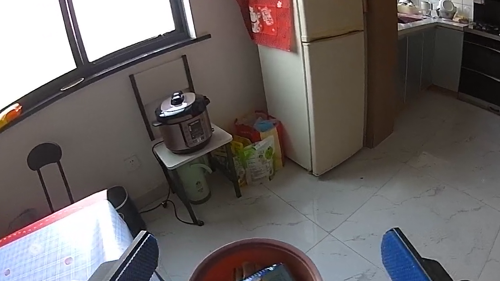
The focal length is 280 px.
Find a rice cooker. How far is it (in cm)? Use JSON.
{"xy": [183, 124], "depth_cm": 128.0}
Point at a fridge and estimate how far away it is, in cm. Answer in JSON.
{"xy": [315, 83], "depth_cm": 139.6}
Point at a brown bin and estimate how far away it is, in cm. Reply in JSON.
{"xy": [210, 278], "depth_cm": 51.8}
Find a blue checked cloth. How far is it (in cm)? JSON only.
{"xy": [66, 249], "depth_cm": 52.9}
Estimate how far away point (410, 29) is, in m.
1.902
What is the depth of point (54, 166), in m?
1.237
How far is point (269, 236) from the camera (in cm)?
141.6
